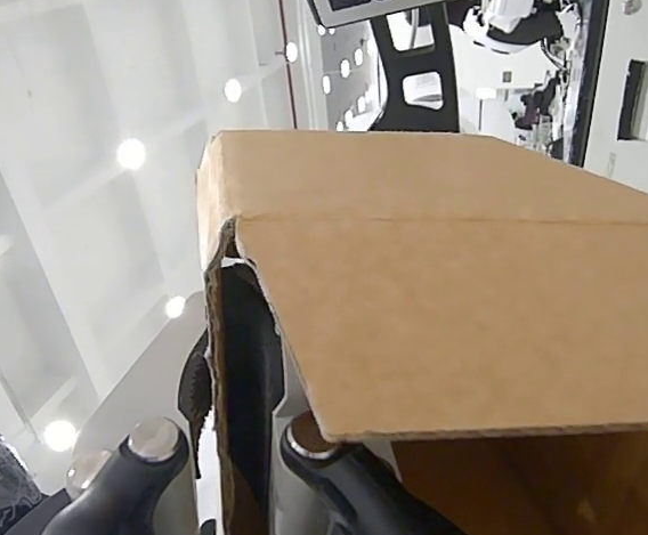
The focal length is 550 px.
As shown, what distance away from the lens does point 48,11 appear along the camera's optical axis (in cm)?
411.5

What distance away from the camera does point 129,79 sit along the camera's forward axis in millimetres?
4709

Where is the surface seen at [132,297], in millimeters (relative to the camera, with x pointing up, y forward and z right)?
(-259, 4689, -1701)

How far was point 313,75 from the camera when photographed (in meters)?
6.833

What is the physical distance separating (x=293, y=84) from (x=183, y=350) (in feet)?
23.284

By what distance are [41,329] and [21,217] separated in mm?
929

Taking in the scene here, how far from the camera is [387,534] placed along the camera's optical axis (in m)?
0.071

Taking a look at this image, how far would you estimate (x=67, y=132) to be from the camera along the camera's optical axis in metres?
4.224

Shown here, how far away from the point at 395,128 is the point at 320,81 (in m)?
6.914

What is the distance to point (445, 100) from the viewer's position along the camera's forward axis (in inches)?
11.10

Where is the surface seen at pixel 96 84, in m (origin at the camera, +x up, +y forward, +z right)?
(1.495, 4.387, -1.874)

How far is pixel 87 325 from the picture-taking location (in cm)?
423.7

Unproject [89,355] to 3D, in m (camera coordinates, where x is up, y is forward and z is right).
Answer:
(-0.708, 4.247, -1.914)

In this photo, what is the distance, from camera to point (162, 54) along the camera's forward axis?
507.6 centimetres

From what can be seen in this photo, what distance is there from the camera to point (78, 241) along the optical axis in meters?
4.245
